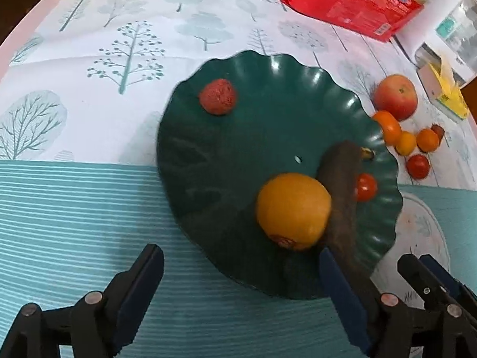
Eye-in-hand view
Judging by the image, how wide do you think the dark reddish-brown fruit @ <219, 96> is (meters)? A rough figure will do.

0.03 meters

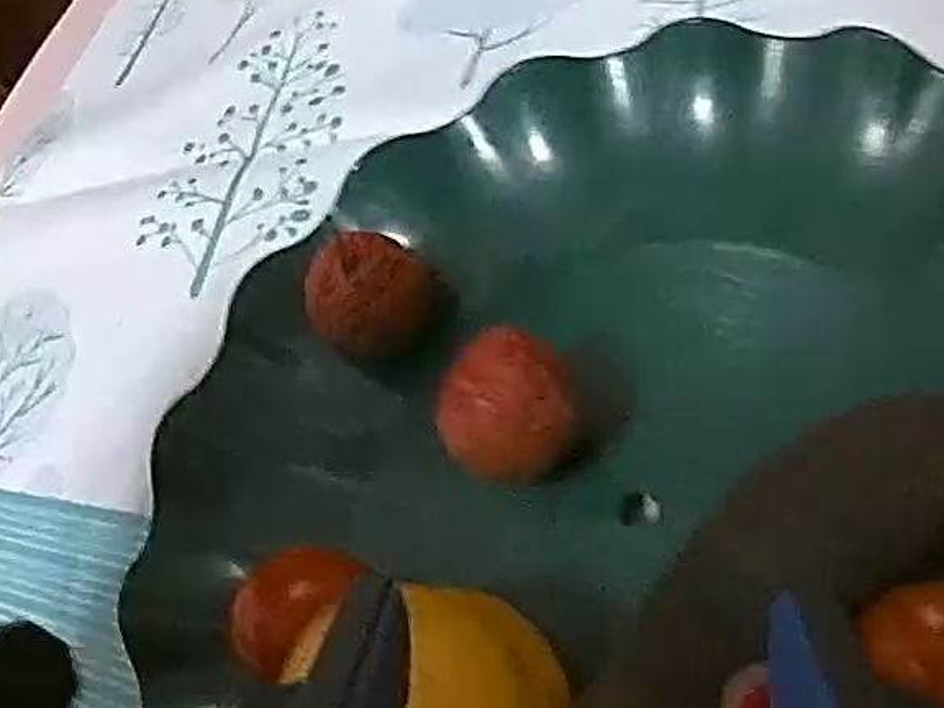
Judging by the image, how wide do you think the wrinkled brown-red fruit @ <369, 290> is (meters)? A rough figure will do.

0.03 meters

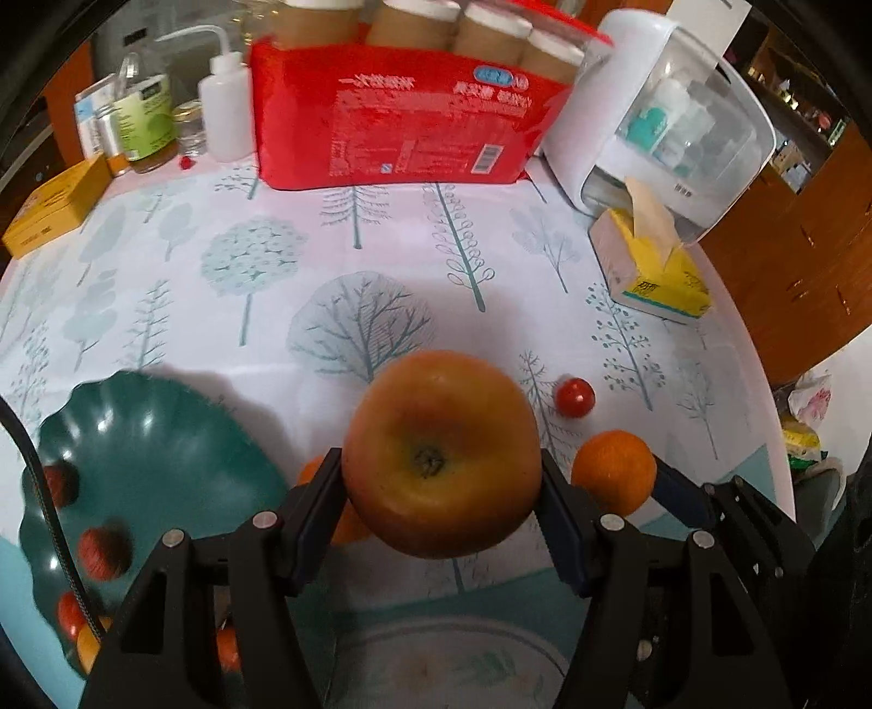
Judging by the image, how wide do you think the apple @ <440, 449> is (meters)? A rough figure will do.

0.06 meters

